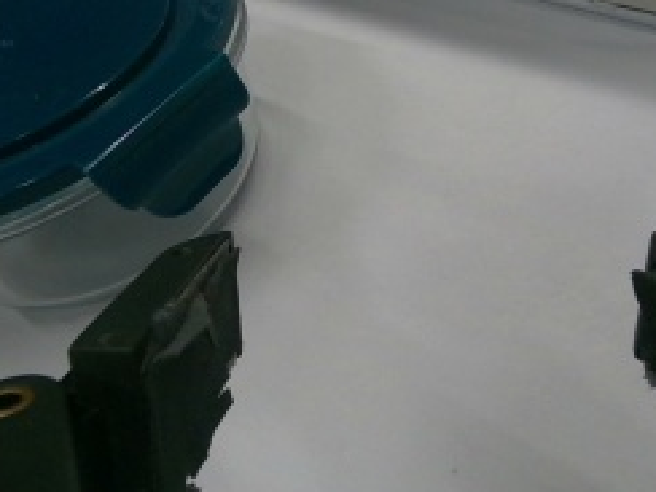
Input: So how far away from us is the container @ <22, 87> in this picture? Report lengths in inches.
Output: 6.9 inches
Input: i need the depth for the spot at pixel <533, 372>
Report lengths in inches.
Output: 6.1 inches
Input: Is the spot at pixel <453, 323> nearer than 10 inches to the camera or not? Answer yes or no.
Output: Yes
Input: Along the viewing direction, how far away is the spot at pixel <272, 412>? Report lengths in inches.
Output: 6.7 inches
